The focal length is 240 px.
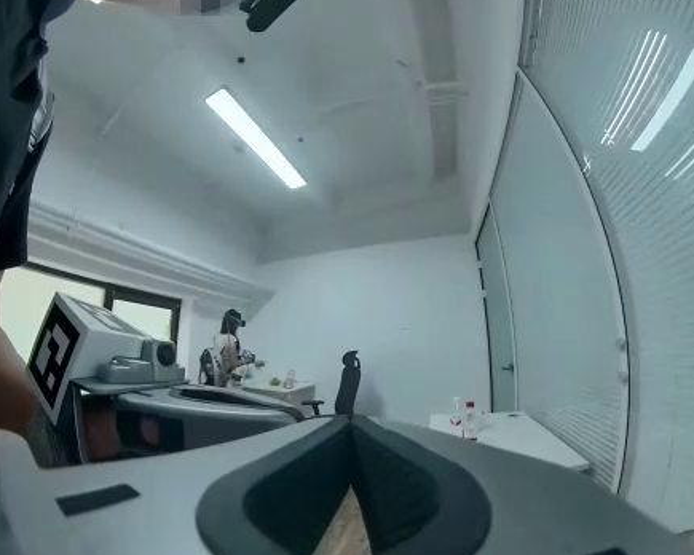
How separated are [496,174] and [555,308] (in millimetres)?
1097

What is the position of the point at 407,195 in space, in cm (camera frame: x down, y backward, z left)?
(-110.1, -311.1, -80.0)

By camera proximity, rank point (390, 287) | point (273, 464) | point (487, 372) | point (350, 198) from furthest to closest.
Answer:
point (350, 198), point (390, 287), point (487, 372), point (273, 464)

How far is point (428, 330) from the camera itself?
2552 millimetres

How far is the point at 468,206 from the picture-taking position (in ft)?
8.647

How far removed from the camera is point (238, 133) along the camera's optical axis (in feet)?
5.611

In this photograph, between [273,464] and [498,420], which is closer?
[273,464]

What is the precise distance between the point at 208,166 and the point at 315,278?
6.544 feet

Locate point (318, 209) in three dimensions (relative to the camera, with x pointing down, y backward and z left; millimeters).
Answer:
(-1020, -3577, 429)

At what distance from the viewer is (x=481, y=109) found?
58.31 inches

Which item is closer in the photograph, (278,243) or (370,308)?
(370,308)

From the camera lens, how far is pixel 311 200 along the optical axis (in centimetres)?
335.8

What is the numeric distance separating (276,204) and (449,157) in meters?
2.481

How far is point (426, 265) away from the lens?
2759 mm

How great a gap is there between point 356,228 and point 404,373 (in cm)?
193.9

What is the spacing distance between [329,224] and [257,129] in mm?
1812

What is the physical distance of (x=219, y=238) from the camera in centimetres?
303.5

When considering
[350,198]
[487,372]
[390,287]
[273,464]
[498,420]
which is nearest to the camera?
[273,464]

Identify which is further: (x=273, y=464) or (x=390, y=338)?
(x=390, y=338)

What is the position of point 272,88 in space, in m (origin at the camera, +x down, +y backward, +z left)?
(-1.756, -1.908, 0.689)

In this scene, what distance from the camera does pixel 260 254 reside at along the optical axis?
3.733 metres

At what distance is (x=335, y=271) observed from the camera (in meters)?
3.168

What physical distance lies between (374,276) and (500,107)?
7.067 feet
